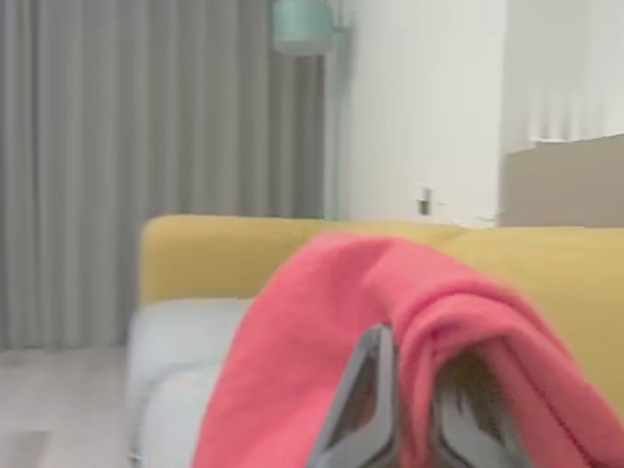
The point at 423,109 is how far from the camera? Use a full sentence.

Measured from the camera, the point at 423,109 is 241 cm away.

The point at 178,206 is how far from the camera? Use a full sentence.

Measured from the camera, the point at 178,206 is 354 cm away.

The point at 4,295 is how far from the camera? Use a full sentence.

Measured from the camera, the point at 4,295 is 335 cm away.

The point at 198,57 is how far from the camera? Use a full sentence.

Measured from the camera, the point at 198,57 is 359 cm away.

